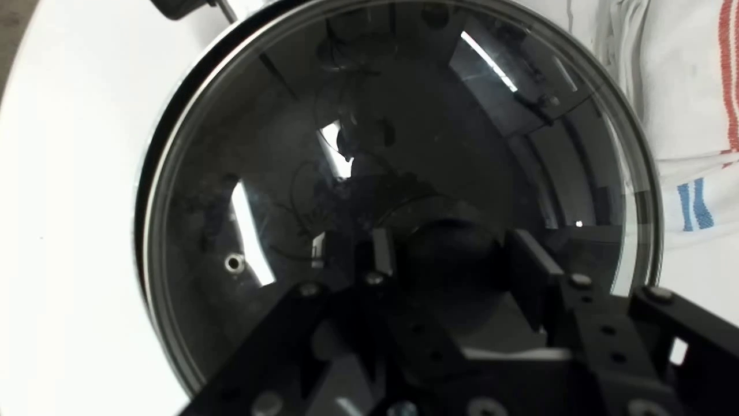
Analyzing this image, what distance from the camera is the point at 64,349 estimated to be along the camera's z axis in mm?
300

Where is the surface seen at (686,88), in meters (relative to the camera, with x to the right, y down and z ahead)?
(0.215, -0.082, 0.288)

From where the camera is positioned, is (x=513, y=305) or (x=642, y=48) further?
(x=642, y=48)

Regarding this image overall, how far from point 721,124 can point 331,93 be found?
0.278m

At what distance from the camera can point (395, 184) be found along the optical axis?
203mm

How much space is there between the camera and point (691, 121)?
0.291 m

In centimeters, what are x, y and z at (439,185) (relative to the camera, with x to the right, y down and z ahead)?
(3.3, -1.1, 20.2)

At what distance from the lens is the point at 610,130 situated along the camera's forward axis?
0.697ft

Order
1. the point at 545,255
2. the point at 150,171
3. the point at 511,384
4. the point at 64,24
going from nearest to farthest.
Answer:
the point at 511,384
the point at 545,255
the point at 150,171
the point at 64,24

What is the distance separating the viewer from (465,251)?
0.505 feet

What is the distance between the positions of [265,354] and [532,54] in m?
0.189

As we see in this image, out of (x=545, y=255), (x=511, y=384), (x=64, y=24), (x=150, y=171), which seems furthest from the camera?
(x=64, y=24)

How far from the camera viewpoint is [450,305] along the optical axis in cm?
15.4

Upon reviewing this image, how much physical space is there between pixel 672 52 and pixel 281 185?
275mm

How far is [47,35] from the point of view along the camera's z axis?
0.279 meters

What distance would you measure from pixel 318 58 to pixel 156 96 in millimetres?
152

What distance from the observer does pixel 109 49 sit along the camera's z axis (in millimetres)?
284

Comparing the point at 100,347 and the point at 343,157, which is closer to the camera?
the point at 343,157

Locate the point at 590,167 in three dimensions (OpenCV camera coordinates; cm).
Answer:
(11.3, -2.2, 21.7)

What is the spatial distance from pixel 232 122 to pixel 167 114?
0.028 metres

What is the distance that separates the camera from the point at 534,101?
21.3 centimetres

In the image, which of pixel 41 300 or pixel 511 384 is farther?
pixel 41 300

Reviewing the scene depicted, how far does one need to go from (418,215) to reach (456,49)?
9.3 centimetres
